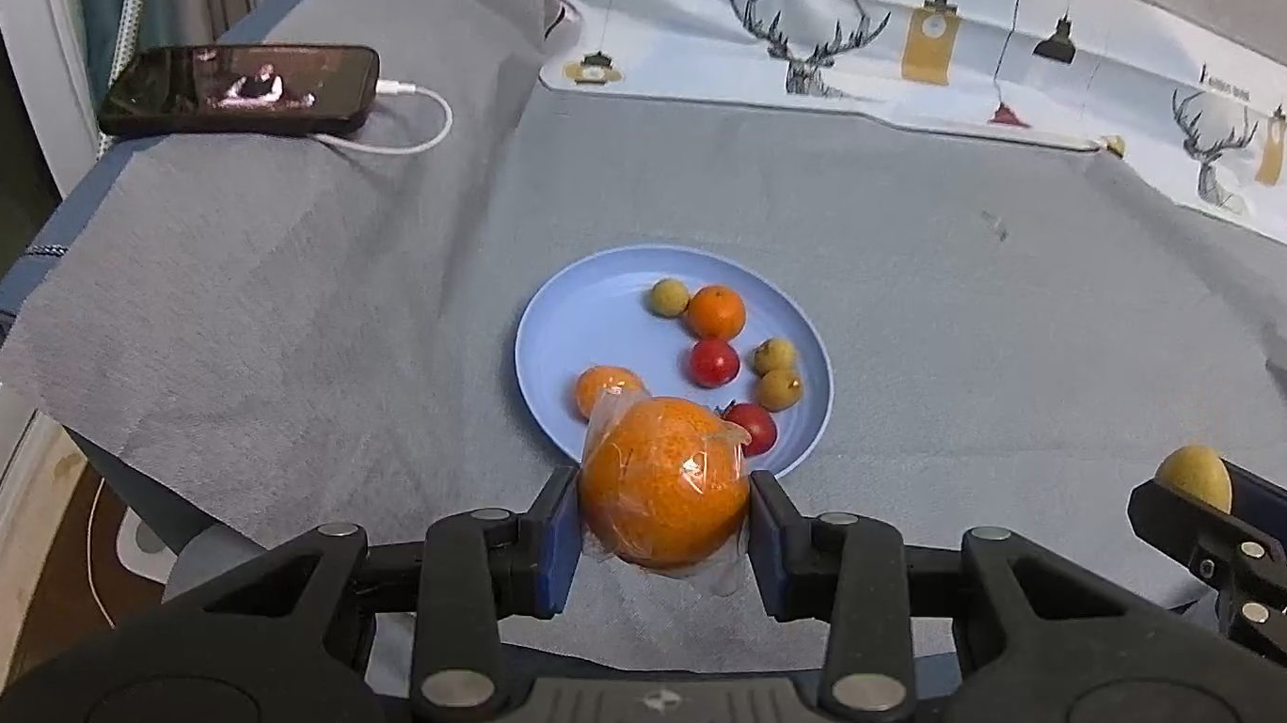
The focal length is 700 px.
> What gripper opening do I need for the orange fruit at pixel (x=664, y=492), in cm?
roughly 3.3 centimeters
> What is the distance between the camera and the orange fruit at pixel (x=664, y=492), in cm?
The camera is 12.6 centimeters from the orange fruit at pixel (x=664, y=492).
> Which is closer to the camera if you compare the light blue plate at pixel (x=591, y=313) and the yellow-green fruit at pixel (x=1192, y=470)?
Closer: the yellow-green fruit
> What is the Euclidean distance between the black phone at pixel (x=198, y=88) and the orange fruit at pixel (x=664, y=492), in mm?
approx 348 millimeters
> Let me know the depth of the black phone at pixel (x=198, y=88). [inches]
About 11.9 inches.
